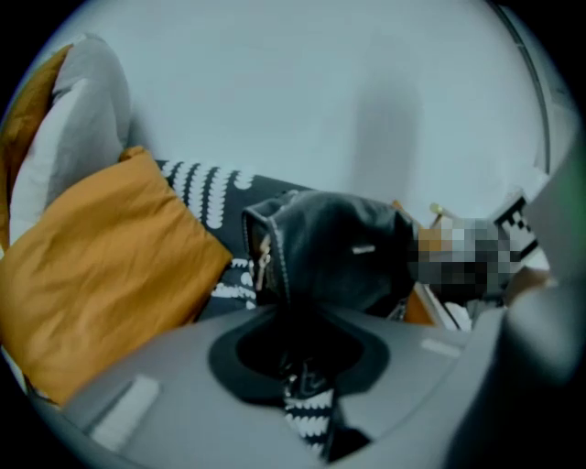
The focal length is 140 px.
Determine whether pixel (394, 168) is located at a distance greater than 20cm from the camera.
A. Yes B. No
A. Yes
Depth of pixel (182, 132) from the viewer?
A. 29.5cm B. 67.6cm C. 44.6cm
A. 29.5cm
Give me the range from the camera to pixel (279, 117).
A. 62.7cm B. 14.8cm C. 7.2cm D. 30.4cm
D. 30.4cm
Estimate the distance that separates pixel (279, 117) and pixel (302, 172).
A. 8.1cm B. 11.7cm C. 16.8cm D. 5.6cm
C. 16.8cm
What's the camera depth reading for pixel (261, 190)?
A. 36.3cm B. 12.7cm C. 21.4cm D. 7.5cm
A. 36.3cm
